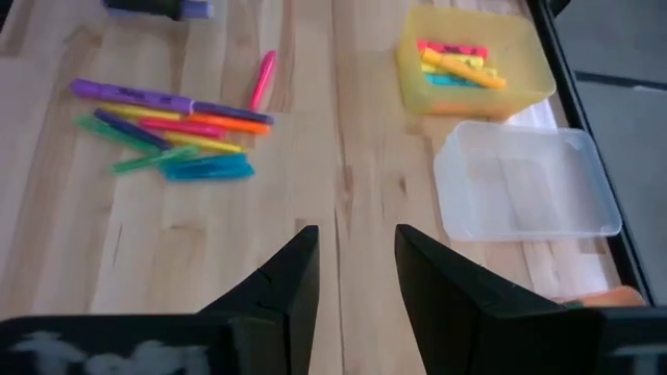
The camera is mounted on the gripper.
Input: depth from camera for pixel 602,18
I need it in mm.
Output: Roughly 2167 mm
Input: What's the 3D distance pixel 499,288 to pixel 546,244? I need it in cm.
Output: Roughly 41.8 cm
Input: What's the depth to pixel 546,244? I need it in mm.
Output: Roughly 414 mm
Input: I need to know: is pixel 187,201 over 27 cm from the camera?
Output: Yep
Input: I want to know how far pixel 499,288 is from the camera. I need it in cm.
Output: Roughly 6.8 cm
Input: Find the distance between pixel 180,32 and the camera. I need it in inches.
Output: Roughly 16.3 in
